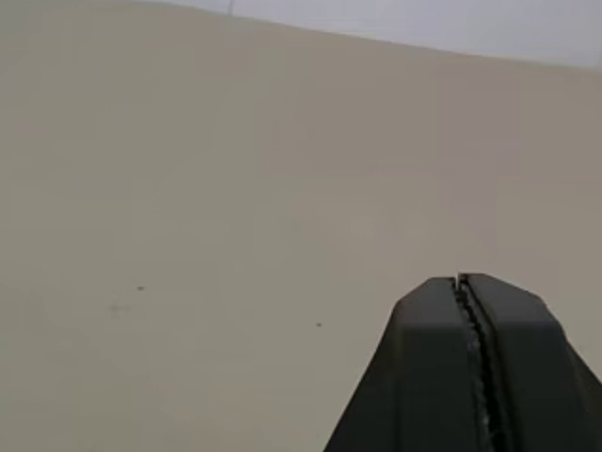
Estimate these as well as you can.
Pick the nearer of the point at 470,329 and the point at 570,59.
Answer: The point at 470,329
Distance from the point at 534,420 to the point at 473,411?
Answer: About 5 mm
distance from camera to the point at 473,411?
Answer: About 66 mm
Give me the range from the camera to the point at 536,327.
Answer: About 75 mm
